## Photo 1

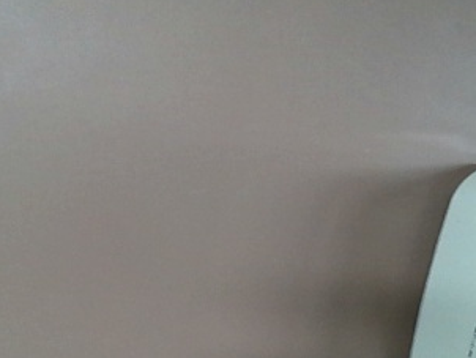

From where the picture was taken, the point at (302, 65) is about 21 inches away.
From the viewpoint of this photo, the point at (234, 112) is 21 inches away.
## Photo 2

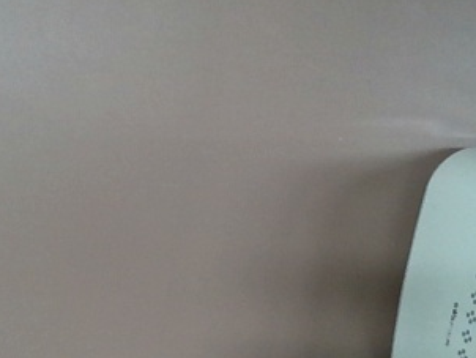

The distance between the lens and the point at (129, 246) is 20 inches.
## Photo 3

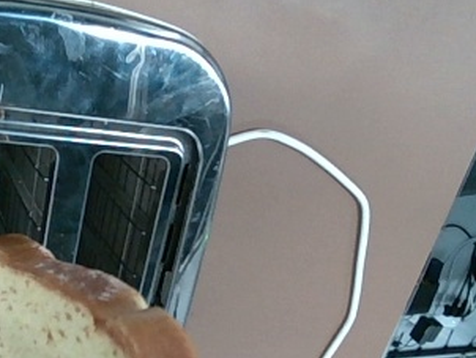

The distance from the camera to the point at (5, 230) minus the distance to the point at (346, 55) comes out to -11 inches.
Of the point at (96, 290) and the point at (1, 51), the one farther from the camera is the point at (1, 51).
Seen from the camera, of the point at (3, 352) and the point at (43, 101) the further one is the point at (43, 101).
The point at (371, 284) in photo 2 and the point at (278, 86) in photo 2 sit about 7 inches from each other.
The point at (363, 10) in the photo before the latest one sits 20 inches from the camera.
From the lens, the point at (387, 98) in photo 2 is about 21 inches away.
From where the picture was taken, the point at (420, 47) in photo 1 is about 21 inches away.
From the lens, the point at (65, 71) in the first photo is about 20 inches away.
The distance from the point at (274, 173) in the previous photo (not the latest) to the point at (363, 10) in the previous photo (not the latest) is 6 inches.
